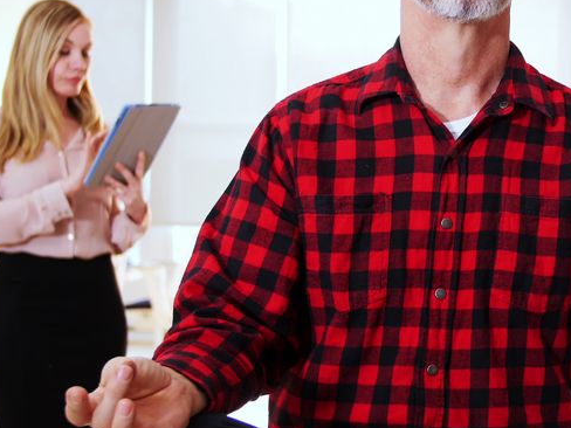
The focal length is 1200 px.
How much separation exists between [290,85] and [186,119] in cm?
87

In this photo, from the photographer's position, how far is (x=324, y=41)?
9.48 meters

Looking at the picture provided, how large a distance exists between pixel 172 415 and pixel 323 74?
27.1 feet

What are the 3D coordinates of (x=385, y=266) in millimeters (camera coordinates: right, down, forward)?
(135, 70, 1610)

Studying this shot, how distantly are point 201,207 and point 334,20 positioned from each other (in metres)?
1.83

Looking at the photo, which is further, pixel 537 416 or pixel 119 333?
pixel 119 333

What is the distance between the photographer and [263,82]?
377 inches

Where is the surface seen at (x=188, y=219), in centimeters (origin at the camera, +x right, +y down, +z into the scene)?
(-77, 4, 970)

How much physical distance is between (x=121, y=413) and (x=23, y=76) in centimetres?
206

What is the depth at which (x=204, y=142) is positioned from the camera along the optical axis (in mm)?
9608

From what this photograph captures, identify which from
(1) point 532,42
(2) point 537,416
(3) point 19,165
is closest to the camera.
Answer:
(2) point 537,416

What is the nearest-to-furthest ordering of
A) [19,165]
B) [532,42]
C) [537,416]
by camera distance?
[537,416]
[19,165]
[532,42]

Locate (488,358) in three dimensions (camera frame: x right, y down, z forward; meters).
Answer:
(0.27, 0.19, 1.57)

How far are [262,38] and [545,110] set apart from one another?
805 cm

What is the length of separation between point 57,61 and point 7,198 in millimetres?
371

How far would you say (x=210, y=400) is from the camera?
141 centimetres

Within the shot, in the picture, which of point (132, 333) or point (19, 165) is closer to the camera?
point (19, 165)

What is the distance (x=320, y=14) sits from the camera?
9.49 meters

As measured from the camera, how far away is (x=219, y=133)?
9.60 meters

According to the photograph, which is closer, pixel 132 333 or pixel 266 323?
pixel 266 323

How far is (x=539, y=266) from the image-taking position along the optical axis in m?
1.60

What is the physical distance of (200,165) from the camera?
380 inches

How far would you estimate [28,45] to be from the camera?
3.11 metres
